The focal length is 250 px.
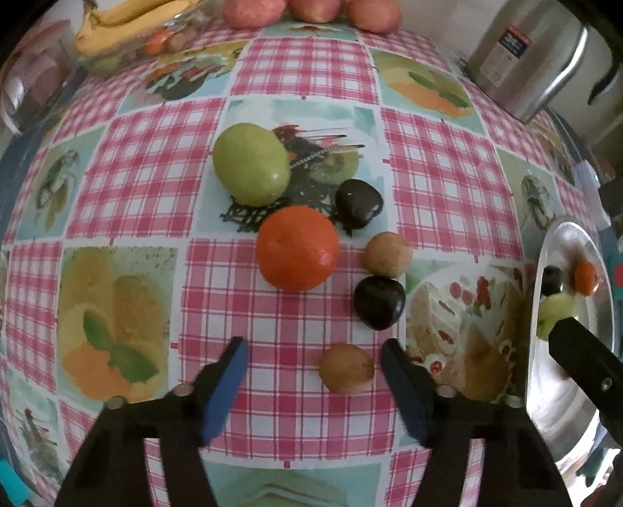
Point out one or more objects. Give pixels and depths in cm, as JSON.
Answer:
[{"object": "dark plum", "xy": [380, 302], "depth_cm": 11.1}, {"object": "green fruit", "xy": [250, 163], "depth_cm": 11.2}, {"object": "orange mandarin", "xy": [297, 247], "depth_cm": 10.3}, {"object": "desk", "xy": [288, 94], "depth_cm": 16.9}, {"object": "small round brown fruit", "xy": [346, 368], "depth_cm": 9.9}]

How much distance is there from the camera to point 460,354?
12.4 centimetres

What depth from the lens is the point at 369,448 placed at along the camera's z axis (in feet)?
0.344

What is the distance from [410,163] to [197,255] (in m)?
0.150

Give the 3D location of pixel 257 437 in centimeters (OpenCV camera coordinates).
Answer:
(-2.9, 9.5, 10.3)

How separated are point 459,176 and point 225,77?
210 millimetres

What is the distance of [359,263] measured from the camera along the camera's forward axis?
0.443 feet

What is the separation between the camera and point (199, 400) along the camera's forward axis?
63mm

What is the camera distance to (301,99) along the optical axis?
168mm

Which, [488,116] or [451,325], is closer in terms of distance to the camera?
[451,325]

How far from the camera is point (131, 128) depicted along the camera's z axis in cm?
15.3

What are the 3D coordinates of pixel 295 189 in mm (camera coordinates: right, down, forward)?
(-10, -38, 145)

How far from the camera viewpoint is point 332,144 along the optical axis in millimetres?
157

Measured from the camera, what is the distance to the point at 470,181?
16.1cm

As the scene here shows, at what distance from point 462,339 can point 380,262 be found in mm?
77

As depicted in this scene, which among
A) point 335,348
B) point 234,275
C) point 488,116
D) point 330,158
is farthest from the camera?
point 488,116

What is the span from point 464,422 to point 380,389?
69 millimetres
